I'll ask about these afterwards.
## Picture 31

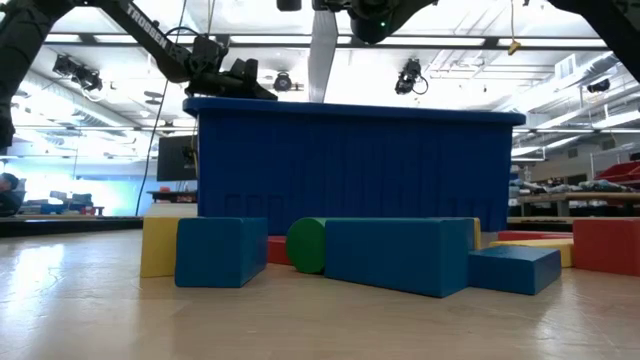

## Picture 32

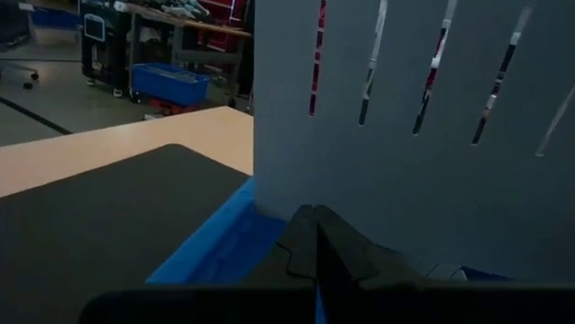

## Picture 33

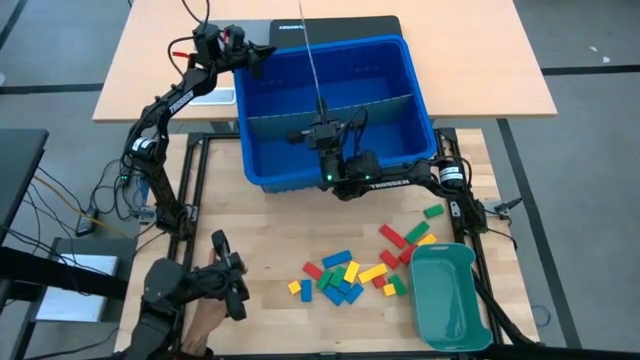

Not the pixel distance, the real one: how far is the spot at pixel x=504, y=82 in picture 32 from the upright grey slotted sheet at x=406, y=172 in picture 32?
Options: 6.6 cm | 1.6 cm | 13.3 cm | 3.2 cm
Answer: 6.6 cm
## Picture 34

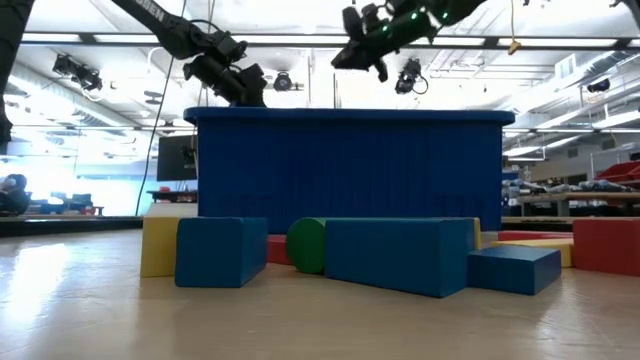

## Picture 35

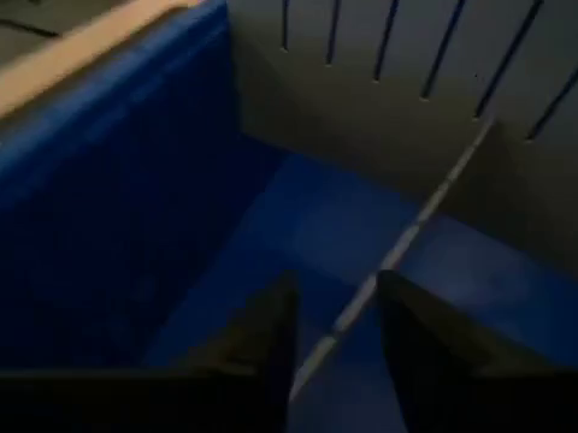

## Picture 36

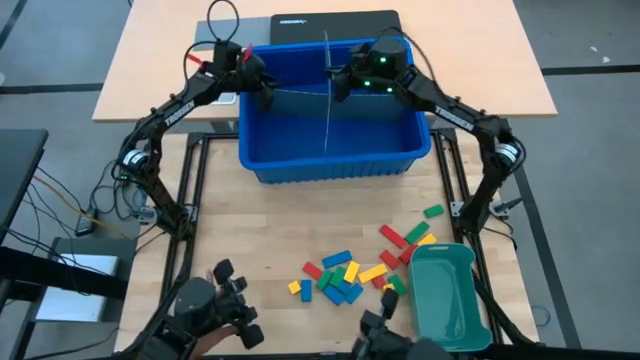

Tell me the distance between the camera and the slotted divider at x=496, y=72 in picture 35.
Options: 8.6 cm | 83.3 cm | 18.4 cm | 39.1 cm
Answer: 18.4 cm
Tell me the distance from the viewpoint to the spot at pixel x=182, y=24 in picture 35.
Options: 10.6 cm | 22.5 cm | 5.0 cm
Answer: 22.5 cm
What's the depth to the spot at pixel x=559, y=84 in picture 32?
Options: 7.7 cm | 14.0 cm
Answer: 14.0 cm
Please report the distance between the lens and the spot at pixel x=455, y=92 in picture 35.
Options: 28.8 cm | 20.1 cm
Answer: 20.1 cm
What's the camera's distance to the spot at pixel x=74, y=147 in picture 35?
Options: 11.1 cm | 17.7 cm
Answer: 17.7 cm
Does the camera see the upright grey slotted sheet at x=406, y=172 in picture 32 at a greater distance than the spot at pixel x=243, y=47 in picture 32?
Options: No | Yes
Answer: No
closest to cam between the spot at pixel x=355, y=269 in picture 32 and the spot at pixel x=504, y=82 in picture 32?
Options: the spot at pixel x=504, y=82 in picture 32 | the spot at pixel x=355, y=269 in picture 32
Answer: the spot at pixel x=355, y=269 in picture 32
